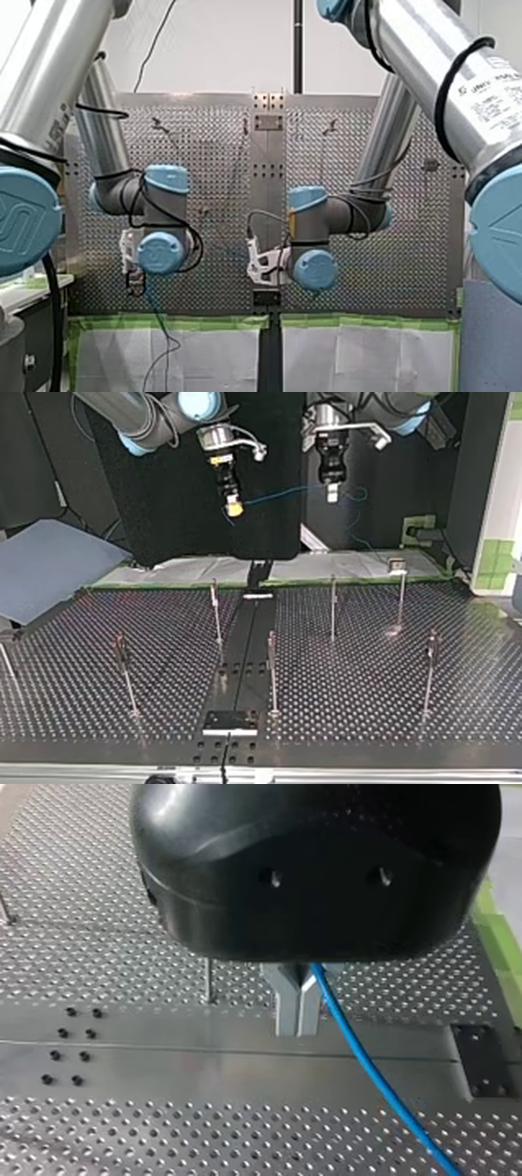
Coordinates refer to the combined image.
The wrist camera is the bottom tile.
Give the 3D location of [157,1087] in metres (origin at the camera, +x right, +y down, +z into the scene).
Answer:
(-0.109, 0.112, 0.516)

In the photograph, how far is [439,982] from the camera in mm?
644

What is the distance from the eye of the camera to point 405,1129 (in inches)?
19.66

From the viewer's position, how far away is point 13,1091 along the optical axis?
50.2 centimetres

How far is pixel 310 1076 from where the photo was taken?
0.535 meters

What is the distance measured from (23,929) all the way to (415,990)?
0.519 meters

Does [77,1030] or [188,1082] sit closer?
[188,1082]

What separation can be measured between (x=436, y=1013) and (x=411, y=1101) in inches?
5.26

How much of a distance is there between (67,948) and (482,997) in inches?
21.05

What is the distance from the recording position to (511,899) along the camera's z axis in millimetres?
786

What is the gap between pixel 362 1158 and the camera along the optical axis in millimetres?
472

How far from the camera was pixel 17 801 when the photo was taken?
2.897 ft

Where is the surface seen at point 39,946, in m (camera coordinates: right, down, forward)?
(-0.287, -0.043, 0.646)

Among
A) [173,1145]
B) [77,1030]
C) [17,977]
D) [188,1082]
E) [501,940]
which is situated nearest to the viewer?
[173,1145]

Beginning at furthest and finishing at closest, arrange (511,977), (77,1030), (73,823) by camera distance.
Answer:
1. (73,823)
2. (511,977)
3. (77,1030)

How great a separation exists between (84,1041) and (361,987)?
340 mm

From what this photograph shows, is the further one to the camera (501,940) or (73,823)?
(73,823)

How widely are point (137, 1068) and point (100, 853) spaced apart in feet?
1.362

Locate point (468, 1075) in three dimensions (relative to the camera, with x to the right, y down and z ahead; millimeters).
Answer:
(229, 105, 546)

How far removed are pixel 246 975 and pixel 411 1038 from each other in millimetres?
215

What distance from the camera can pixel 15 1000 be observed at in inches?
23.00

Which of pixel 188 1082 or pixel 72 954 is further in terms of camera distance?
pixel 72 954

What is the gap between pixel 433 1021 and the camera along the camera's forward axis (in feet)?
1.962
